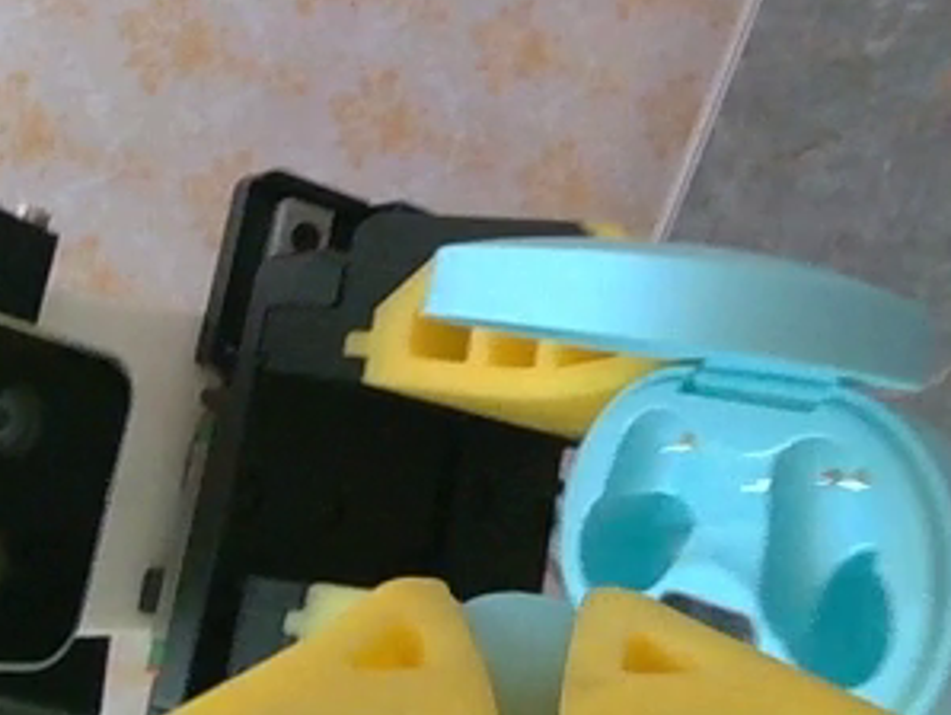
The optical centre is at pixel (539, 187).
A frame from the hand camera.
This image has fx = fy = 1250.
Q1. Write the position of the lid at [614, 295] relative to the camera as x, y, z, in inches, using the axes x right, y down, z forward.
A1. 0.3, 0.4, 4.5

